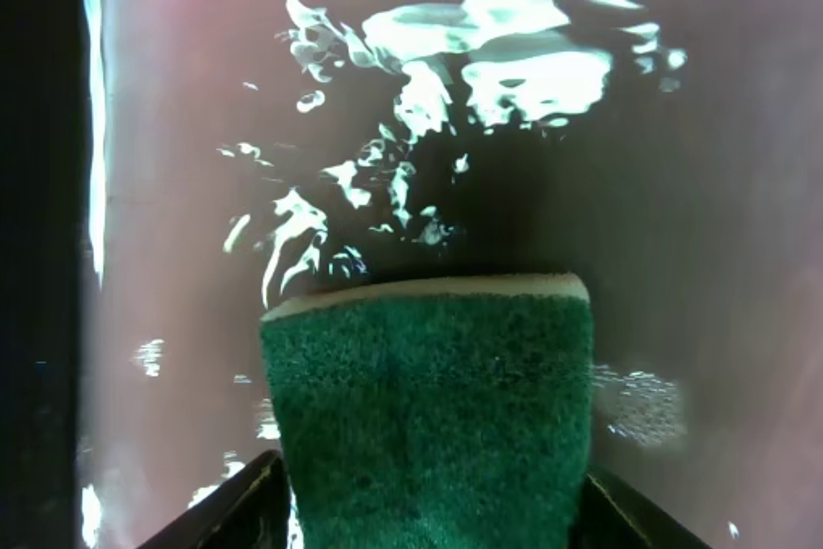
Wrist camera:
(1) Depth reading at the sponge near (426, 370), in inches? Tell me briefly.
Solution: About 3.2 inches.
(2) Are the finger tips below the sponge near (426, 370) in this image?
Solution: Yes.
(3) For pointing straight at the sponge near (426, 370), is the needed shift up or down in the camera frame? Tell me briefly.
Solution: The answer is up.
